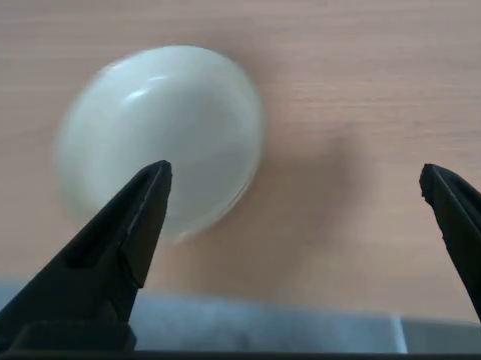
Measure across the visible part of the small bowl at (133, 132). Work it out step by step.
Physical size ~ 14.6 cm
Endpoints: (65, 116), (258, 161)
Size in the image = sqrt((258 - 65)**2 + (161 - 116)**2) = 198 px
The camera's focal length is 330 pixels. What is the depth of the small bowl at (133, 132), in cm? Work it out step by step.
Depth = focal length * physical size / size in the image = 330 * 14.6 / 198 = 24.3 cm
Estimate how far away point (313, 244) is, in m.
0.197
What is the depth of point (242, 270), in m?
0.197
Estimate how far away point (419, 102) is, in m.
0.227
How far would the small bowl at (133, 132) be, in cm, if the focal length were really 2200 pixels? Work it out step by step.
Depth = focal length * physical size / size in the image = 2200 * 14.6 / 198 = 162.2 cm
